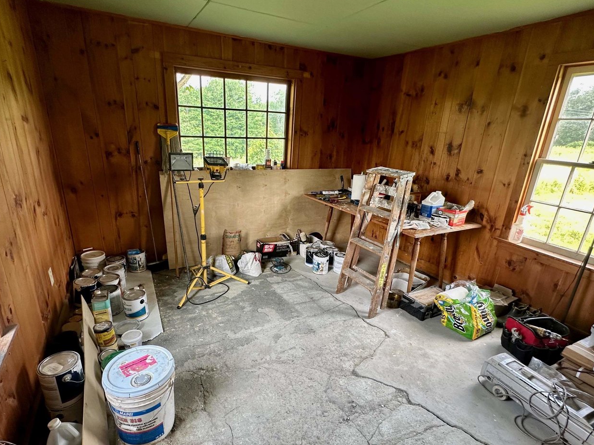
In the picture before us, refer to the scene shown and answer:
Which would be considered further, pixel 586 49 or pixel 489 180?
pixel 489 180

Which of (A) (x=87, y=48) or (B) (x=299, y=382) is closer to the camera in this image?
(B) (x=299, y=382)

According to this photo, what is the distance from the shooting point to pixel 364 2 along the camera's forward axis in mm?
2435

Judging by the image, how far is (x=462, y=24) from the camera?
2811 millimetres

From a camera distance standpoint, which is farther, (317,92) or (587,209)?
(317,92)

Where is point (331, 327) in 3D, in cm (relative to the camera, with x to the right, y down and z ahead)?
(28, 87, 251)

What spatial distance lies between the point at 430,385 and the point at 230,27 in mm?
3416

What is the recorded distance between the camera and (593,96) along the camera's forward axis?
2493mm

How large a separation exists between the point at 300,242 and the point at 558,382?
266 centimetres

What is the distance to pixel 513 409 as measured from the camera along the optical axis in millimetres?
1821

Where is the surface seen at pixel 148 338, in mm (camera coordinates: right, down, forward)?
(-1109, 865, 2211)

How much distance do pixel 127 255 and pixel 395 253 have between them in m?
2.69

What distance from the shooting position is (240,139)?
12.1ft

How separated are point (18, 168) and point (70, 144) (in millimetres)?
1144

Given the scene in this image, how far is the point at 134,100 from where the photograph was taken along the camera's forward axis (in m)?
3.01

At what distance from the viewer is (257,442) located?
1.50 metres

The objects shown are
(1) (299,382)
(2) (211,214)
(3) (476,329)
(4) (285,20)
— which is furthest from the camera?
(2) (211,214)

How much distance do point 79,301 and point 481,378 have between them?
305 centimetres

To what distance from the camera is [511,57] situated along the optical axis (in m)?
2.88

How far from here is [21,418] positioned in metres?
1.29

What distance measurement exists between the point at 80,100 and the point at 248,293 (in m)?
2.32

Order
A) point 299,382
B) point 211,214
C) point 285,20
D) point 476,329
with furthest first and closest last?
1. point 211,214
2. point 285,20
3. point 476,329
4. point 299,382

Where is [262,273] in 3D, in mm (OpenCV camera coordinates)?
(-398, 575, 3404)
